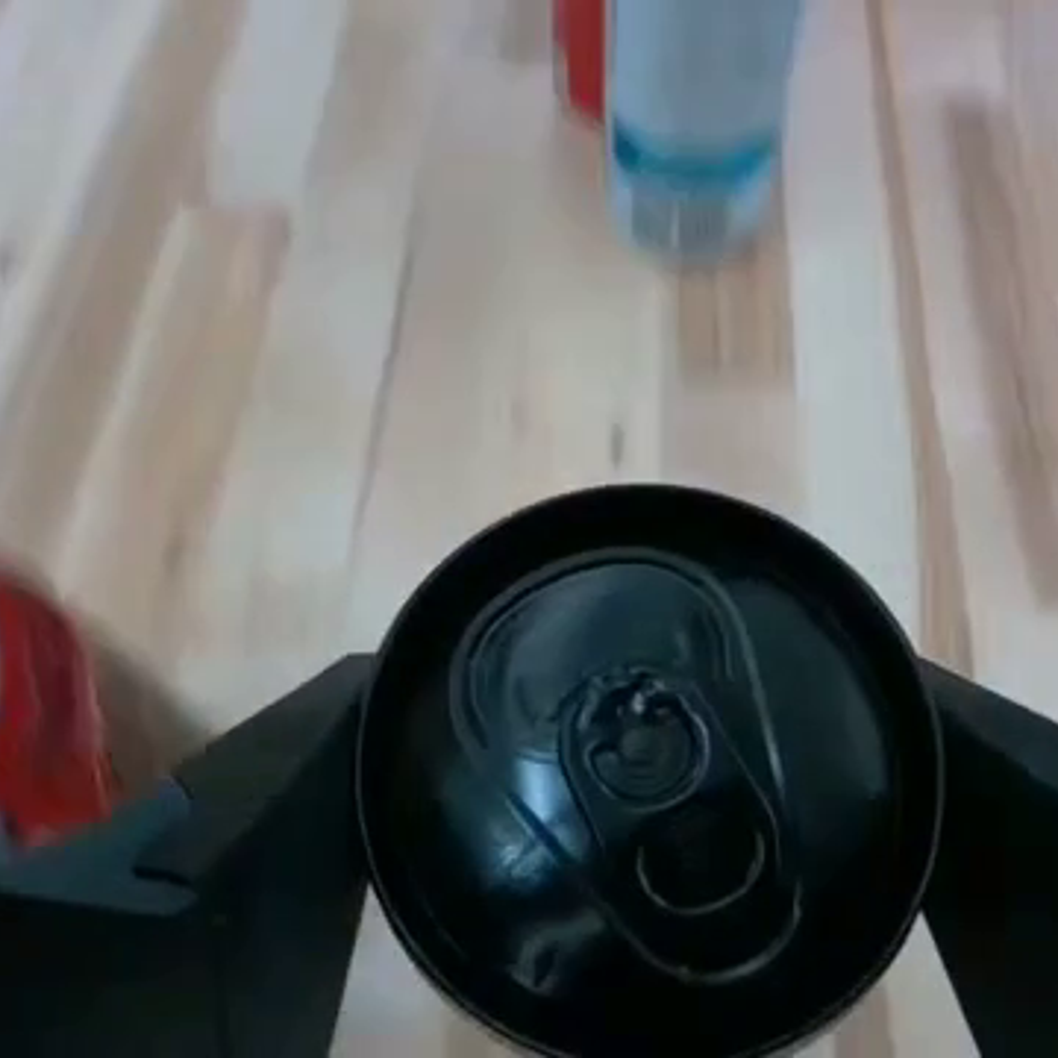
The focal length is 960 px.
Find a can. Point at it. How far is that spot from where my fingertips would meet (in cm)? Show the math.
Where the fingertips would meet: at (632, 704), depth: about 11.0 cm
Can: at (700, 54), depth: about 25.7 cm
Ahead = object depth - fingertip depth = 25.7 - 11.0 = 14.7 cm
Right of the fingertips: about 3.3 cm
Down from the fingertips: about -15.0 cm
Total distance = sqrt(ahead^2 + right^2 + down^2) = sqrt(14.7^2 + 3.3^2 + (-15.0)^2) = 21.3 cm
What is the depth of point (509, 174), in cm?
35.2
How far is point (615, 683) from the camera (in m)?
0.094
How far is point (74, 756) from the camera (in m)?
0.149
